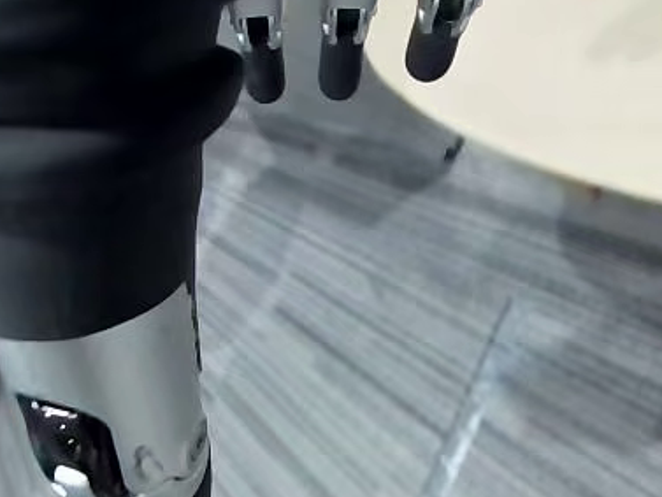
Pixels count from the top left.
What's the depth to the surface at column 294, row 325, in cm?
106.2 centimeters
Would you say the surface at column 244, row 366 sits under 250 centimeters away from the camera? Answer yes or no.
yes
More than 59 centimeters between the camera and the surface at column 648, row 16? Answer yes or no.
no
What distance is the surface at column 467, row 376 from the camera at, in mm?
777 millimeters
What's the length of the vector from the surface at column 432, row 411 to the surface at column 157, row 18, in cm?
81.8 centimeters
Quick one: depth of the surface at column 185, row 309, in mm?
73 millimeters
